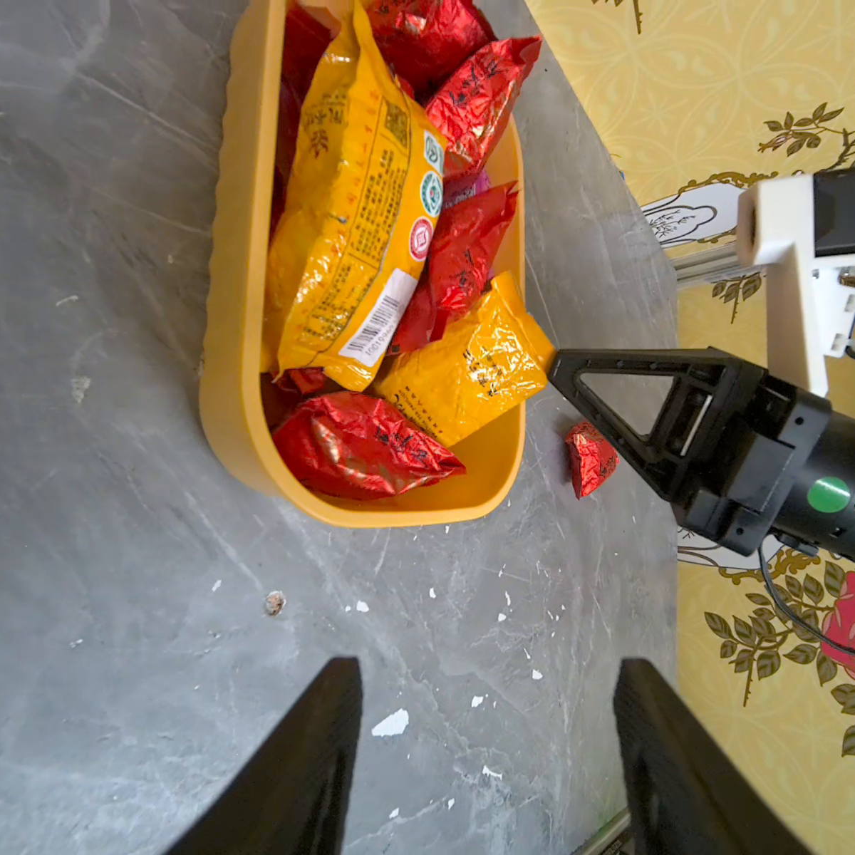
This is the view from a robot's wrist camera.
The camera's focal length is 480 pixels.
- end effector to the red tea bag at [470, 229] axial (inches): 6.5
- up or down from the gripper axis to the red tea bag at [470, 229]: up
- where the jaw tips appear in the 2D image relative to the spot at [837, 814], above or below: above
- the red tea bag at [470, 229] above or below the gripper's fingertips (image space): above
